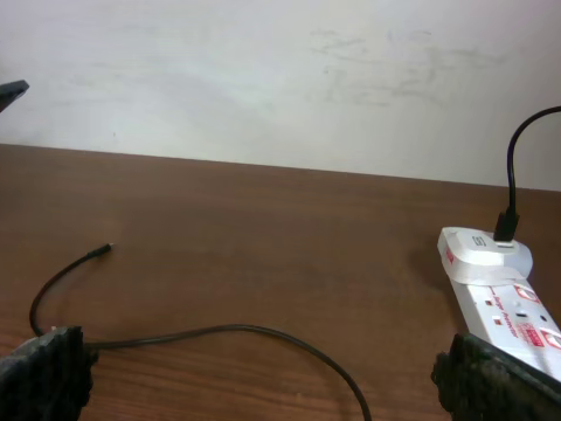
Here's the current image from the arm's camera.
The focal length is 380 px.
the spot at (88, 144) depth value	25.8 in
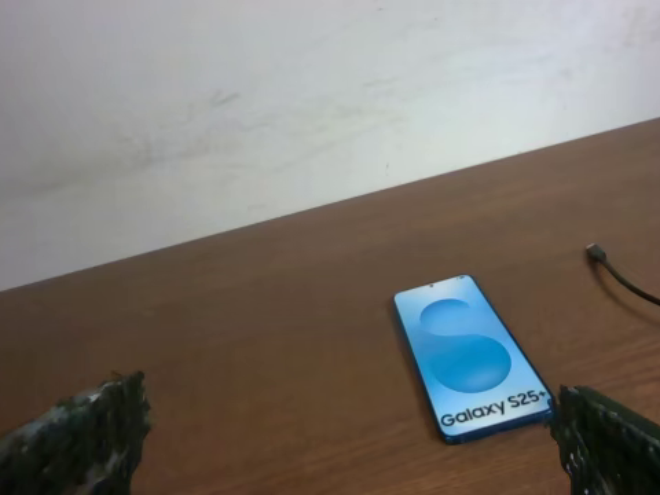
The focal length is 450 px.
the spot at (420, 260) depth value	18.0 in
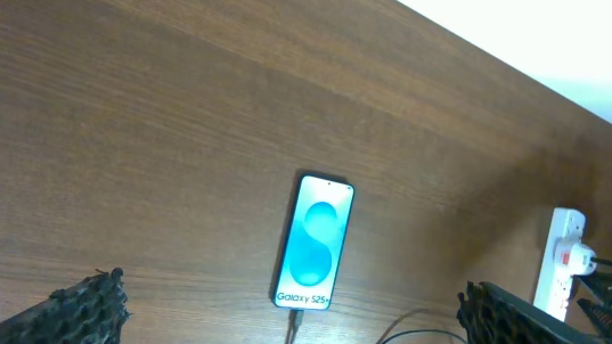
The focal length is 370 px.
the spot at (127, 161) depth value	14.2 in
